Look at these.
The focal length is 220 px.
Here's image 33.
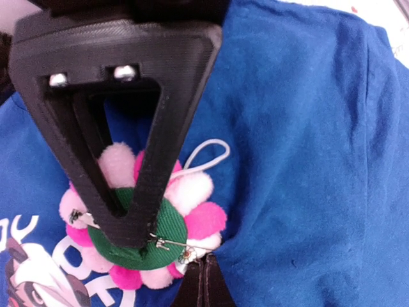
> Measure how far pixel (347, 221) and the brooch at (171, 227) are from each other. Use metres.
Pixel (347, 221) and the brooch at (171, 227) sit about 0.085m from each other.
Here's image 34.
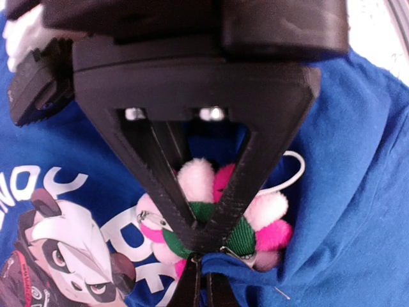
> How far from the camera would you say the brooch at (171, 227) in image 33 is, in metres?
The brooch at (171, 227) in image 33 is at a depth of 0.081m.
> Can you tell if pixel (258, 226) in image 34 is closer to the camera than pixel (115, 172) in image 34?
yep
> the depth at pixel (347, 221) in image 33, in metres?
The distance from the camera to pixel (347, 221) in image 33 is 0.089m.
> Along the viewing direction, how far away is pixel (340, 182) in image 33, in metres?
The distance from the camera to pixel (340, 182) in image 33 comes out to 0.093m.
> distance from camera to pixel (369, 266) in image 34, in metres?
The distance from the camera to pixel (369, 266) in image 34 comes out to 0.095m.
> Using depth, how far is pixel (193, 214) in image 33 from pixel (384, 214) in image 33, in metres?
Measured in 3D, the distance from pixel (193, 214) in image 33 to pixel (384, 214) in image 33 is 0.103m.
